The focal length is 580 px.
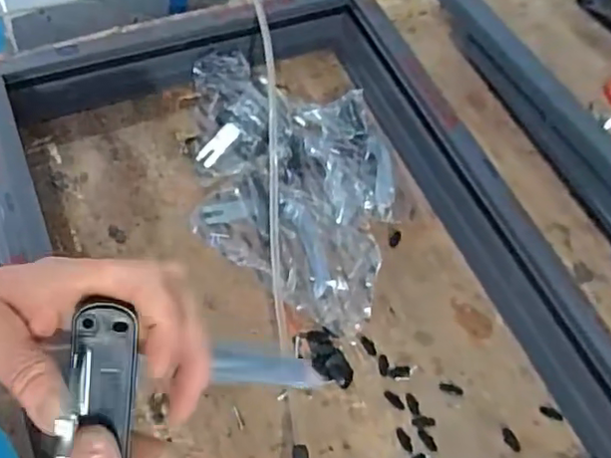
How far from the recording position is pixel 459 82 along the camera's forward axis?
0.856m

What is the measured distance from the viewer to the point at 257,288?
2.062ft

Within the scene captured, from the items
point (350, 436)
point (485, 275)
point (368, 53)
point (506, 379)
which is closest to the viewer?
point (350, 436)

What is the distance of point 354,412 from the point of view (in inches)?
23.15

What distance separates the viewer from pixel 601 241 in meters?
0.755

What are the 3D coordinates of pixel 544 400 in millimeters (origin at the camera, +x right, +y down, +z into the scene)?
(231, 174, 639)

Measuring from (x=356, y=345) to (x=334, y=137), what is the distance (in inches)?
9.57

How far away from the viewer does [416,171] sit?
0.751 metres

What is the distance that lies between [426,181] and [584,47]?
338mm

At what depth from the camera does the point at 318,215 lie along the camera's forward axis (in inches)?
26.46

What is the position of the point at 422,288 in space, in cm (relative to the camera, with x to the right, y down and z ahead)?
(12.0, 6.7, 67.6)

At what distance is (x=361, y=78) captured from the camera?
0.790 metres

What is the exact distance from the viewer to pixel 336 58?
0.825m

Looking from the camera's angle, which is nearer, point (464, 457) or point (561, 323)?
point (464, 457)

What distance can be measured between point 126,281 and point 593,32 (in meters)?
0.865

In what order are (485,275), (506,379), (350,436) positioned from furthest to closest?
(485,275), (506,379), (350,436)

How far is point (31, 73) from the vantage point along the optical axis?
64.2 centimetres

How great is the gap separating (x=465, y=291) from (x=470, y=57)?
0.334 meters

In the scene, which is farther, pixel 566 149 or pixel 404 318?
pixel 566 149

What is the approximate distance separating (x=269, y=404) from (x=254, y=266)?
0.151 meters

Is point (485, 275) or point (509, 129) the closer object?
point (485, 275)

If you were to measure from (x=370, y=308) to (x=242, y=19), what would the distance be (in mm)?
392

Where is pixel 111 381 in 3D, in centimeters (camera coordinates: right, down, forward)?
(-8.4, 6.7, 24.0)
